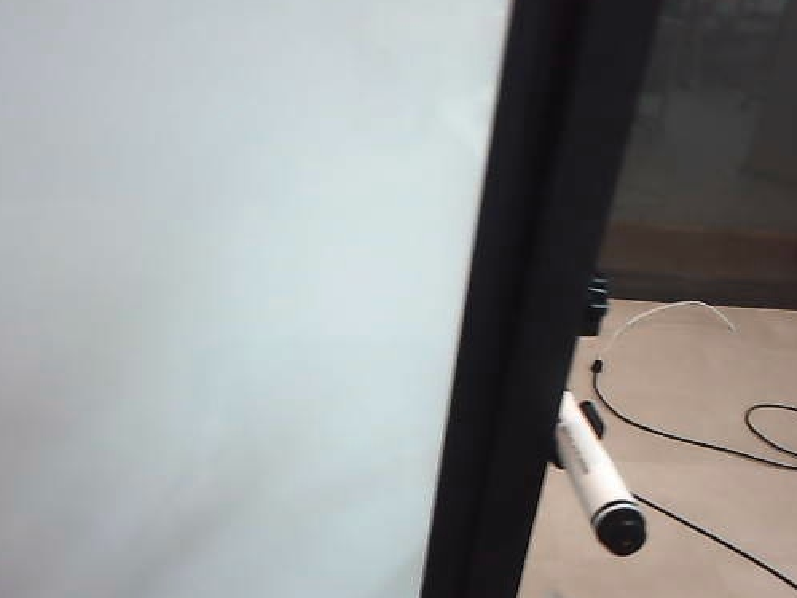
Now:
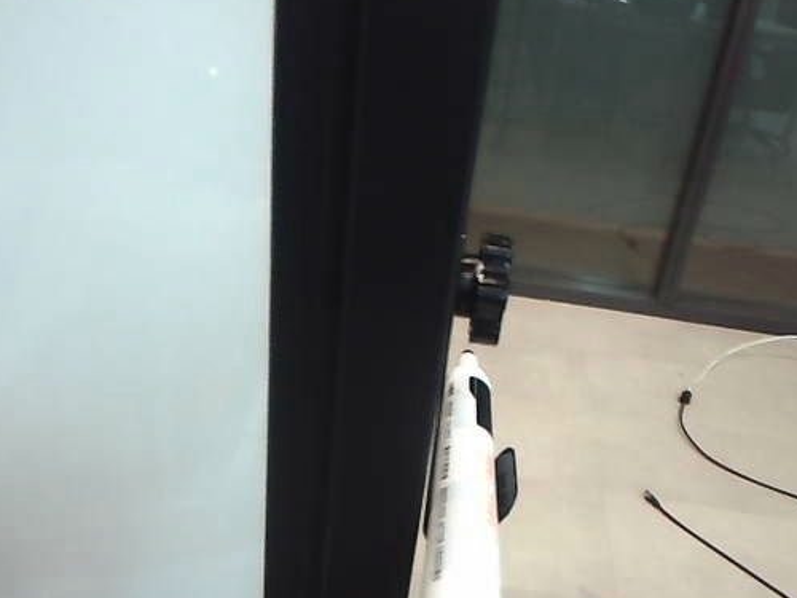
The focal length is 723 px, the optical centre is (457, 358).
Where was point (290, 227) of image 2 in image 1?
[486, 275]
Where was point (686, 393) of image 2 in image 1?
[597, 362]
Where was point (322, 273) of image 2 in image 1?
[506, 300]
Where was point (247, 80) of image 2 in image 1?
[465, 193]
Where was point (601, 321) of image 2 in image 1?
hidden
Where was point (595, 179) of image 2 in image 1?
hidden
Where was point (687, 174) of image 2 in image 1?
hidden
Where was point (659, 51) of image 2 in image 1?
hidden
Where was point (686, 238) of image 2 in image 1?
hidden
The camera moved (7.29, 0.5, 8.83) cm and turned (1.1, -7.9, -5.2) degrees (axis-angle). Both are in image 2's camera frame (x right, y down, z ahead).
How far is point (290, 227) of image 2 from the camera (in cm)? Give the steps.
Same point in image 1: (486, 275)
Lens distortion: small
Without the rotation = (486, 275) rotated by (-1.1, 7.9, 5.2) degrees = (594, 295)
Parallax in x = 594 - 290 = 304 px
Pixels from centre = 594 - 457 = 137 px
Depth = (focal length · move right - pixels from centre · move ahead) / parallax = (723 · 7.29 - 137 · 8.83) / 304 = (5270.67 - 1209.71) / 304 = 4060.96 / 304 = 13.4 cm
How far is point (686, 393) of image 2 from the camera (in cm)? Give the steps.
Same point in image 1: (597, 362)
Lens distortion: small
Without the rotation = (597, 362) rotated by (-1.1, 7.9, 5.2) degrees = (702, 394)
Parallax in x = 702 - 686 = 16 px
Pixels from centre = 702 - 457 = 245 px
Depth = (focal length · move right - pixels from centre · move ahead) / parallax = (723 · 7.29 - 245 · 8.83) / 16 = (5270.67 - 2163.35) / 16 = 3107.32 / 16 = 194.2 cm
